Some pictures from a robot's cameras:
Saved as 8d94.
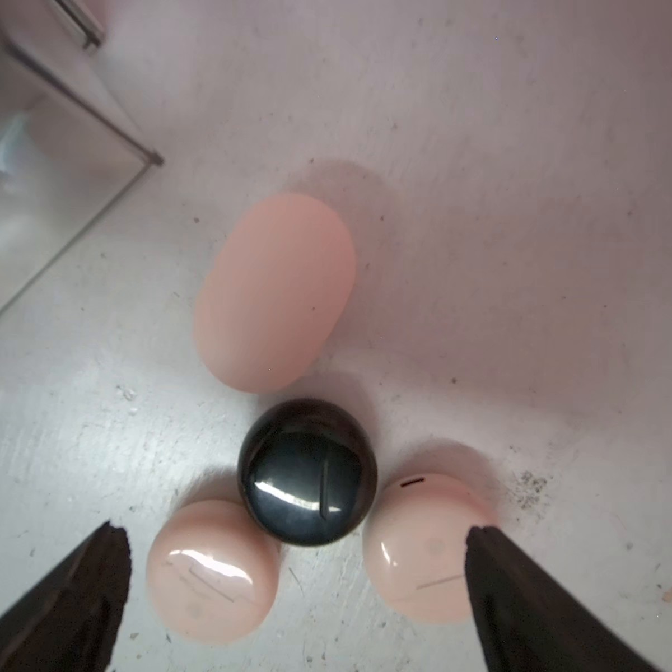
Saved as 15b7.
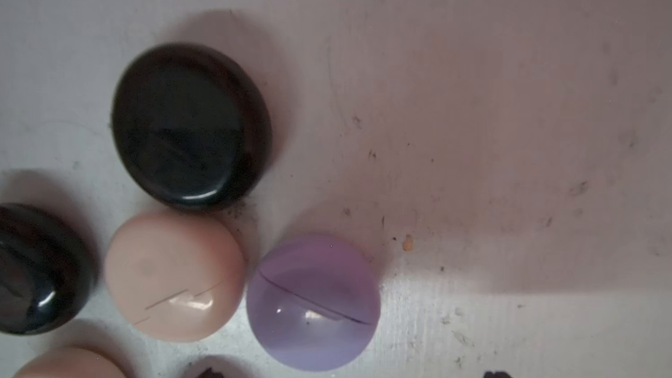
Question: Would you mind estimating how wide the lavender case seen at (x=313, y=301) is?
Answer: Around 4.7 centimetres

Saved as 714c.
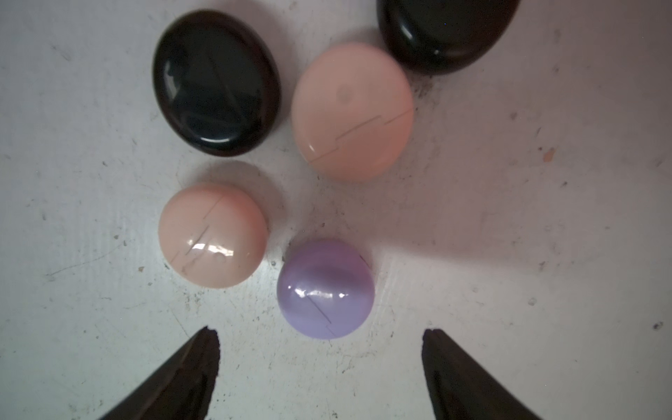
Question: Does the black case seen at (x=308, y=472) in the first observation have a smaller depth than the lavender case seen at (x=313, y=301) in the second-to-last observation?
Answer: No

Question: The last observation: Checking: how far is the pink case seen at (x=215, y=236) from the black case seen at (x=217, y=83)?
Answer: Around 5.9 centimetres

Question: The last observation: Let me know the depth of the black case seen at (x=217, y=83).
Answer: Around 9.0 centimetres

